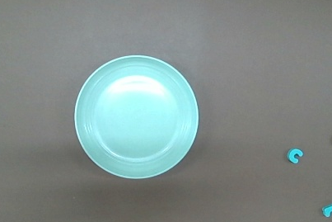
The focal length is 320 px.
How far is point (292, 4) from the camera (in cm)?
54.0
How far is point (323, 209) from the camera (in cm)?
56.5
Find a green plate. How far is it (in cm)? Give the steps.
Location: (137, 117)
Endpoints: (74, 117), (198, 117)
Apparent span = 198 - 74 = 124 px
Actual span ~ 19.9 cm
Distance = focal length * actual span / apparent span = 320 * 19.9 / 124 = 51.4 cm
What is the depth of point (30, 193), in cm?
53.3
